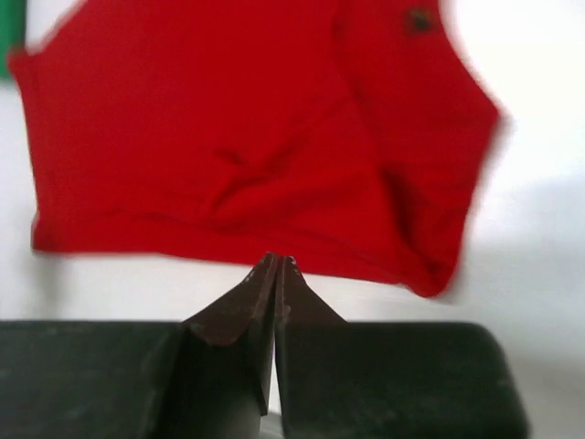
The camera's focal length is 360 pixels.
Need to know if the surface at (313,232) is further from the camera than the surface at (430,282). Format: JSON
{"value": true}
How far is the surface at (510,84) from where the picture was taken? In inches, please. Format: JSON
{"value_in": 7.9}
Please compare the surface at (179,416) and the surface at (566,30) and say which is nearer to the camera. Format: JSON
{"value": "surface at (179,416)"}
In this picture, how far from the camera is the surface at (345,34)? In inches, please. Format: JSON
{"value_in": 10.0}
